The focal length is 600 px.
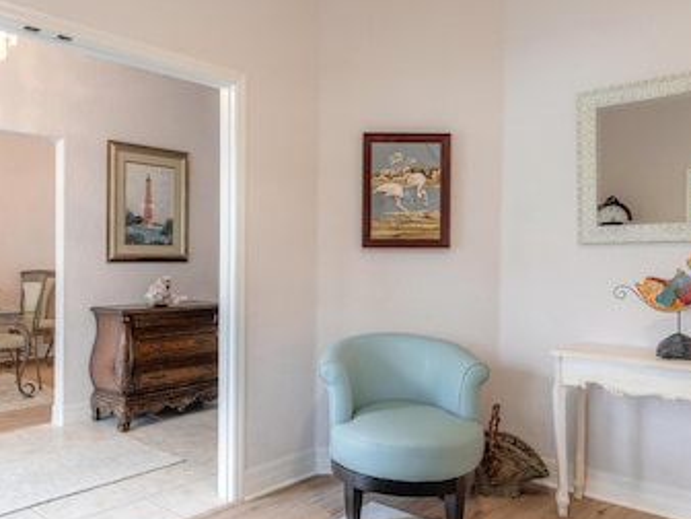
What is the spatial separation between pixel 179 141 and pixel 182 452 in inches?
113

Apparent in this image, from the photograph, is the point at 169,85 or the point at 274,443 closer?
the point at 274,443

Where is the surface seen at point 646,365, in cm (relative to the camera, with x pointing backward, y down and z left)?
(-276, 47, -131)

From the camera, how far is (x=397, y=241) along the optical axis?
352 cm

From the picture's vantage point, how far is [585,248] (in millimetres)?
3314

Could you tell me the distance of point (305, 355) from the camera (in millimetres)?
3497

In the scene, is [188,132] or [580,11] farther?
[188,132]

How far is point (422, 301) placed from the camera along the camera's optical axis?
3.57 m

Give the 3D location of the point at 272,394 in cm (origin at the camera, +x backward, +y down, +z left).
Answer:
(-328, 75, 42)

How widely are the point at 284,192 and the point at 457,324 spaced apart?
50.0 inches

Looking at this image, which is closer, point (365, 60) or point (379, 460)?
point (379, 460)

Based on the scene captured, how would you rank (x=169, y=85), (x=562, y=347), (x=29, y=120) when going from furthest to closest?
(x=169, y=85) → (x=29, y=120) → (x=562, y=347)

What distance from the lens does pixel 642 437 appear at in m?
3.15

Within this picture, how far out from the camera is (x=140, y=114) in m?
5.04

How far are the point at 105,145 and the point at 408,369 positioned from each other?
3166 mm

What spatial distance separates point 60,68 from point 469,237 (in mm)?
3348

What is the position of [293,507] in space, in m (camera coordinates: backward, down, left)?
(-3.03, 1.26, 0.28)

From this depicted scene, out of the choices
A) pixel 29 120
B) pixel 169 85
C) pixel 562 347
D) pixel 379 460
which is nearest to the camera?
pixel 379 460

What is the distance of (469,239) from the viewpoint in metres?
3.57

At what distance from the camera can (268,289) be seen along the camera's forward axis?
3.25 m

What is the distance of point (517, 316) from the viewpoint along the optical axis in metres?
3.54

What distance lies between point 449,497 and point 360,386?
71 cm

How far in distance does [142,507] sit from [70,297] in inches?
84.5
